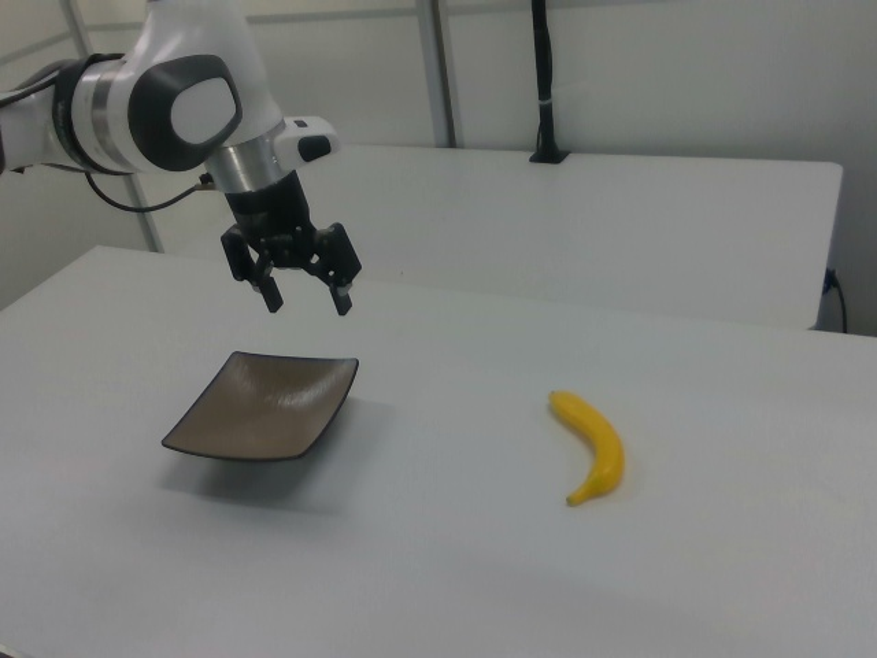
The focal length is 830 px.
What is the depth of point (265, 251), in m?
0.871
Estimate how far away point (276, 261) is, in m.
0.886
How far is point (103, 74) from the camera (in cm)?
69.4
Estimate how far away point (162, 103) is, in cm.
67.0
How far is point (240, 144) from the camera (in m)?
0.771
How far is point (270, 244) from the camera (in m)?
0.873
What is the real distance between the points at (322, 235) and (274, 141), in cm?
10.8
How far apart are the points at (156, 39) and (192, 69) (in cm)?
4.0
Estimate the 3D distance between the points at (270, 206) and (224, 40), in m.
0.162
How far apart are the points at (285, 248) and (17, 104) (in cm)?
27.4
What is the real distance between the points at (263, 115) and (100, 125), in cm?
15.0
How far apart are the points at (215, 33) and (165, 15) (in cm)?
4.3
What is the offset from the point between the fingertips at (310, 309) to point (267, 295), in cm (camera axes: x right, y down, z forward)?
-4.7, -1.5, 0.0
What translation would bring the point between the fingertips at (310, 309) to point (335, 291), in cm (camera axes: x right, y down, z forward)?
3.3, -1.8, -4.7
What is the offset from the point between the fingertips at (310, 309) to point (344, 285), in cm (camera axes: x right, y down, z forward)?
4.3, -2.4, -4.4
